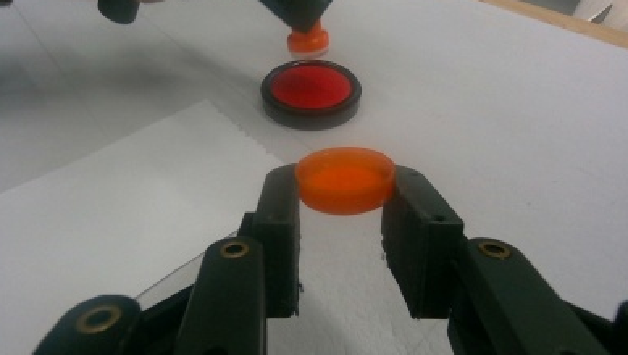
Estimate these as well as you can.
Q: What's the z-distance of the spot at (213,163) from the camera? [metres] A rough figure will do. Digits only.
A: 0.20
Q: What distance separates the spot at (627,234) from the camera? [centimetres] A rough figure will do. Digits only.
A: 18
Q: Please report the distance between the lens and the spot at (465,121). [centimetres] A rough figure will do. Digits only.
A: 24
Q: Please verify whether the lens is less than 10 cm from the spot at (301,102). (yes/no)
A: No
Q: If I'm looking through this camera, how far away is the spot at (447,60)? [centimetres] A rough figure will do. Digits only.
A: 29
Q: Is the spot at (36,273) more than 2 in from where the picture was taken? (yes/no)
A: Yes
